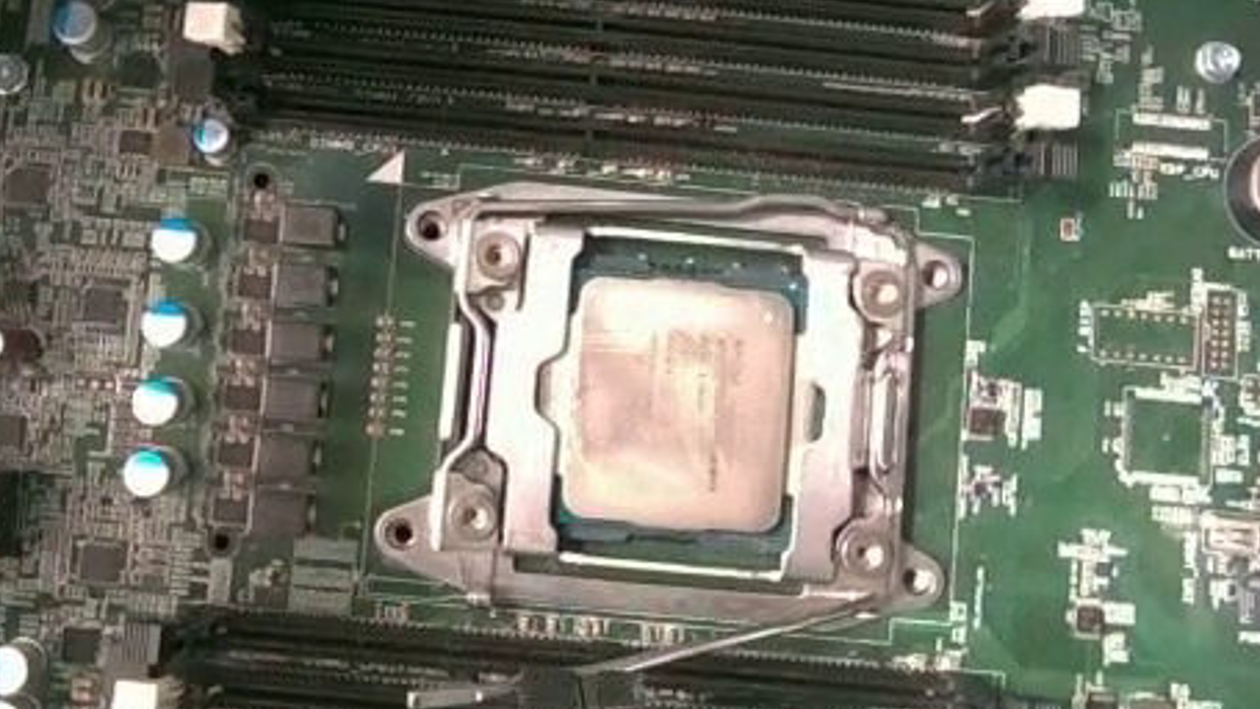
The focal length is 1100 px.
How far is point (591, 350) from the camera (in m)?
0.194
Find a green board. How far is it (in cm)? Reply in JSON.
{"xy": [1181, 450], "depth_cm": 20.2}
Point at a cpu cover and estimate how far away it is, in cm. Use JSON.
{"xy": [494, 386], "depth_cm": 19.5}
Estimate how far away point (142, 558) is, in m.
0.197
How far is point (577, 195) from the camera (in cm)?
20.3
